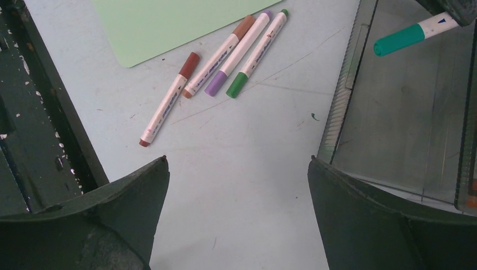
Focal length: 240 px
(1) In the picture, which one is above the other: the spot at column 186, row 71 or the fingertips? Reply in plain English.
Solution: The spot at column 186, row 71 appears above the fingertips in the picture.
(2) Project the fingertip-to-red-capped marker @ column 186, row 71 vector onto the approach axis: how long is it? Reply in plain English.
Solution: Something like 0.152 m.
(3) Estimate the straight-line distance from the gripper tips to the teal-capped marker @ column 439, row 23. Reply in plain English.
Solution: 0.167 m, roughly.
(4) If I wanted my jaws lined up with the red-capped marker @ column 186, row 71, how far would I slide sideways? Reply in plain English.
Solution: Estimate: 0.061 m to the left.
